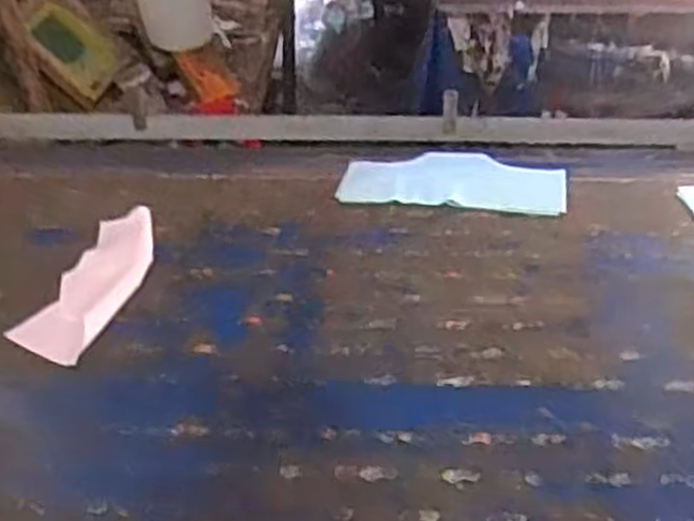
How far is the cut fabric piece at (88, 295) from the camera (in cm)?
103.0
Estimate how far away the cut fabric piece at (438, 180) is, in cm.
122.7
